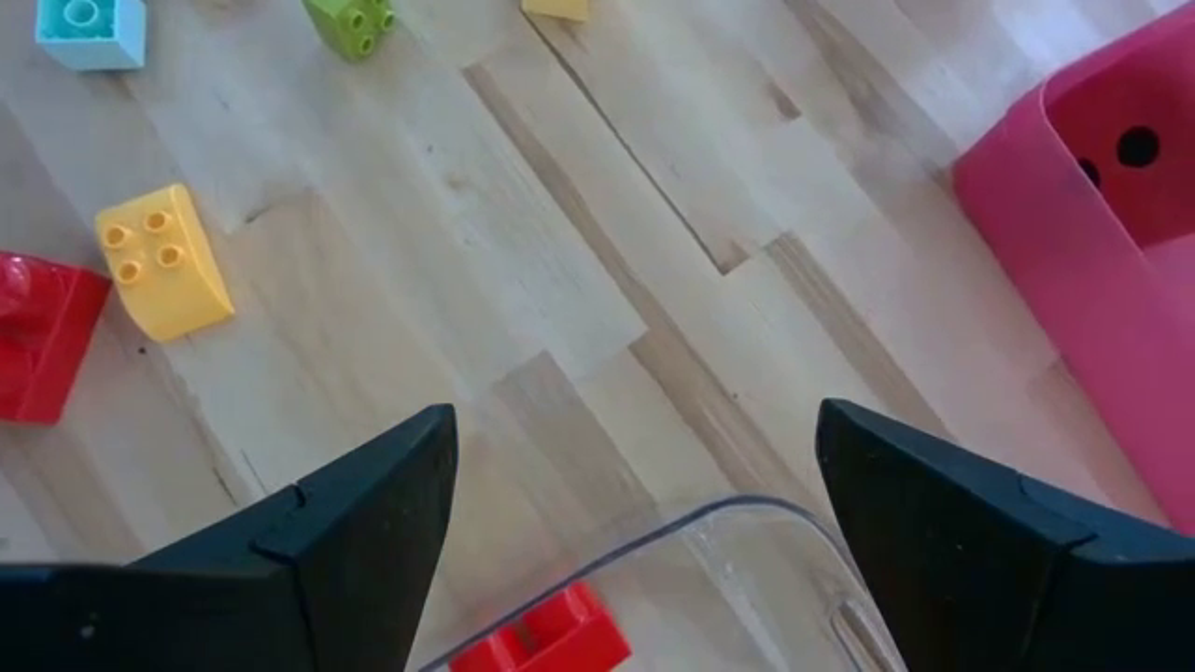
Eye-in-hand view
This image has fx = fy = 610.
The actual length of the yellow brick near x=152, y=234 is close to 5.9 cm.
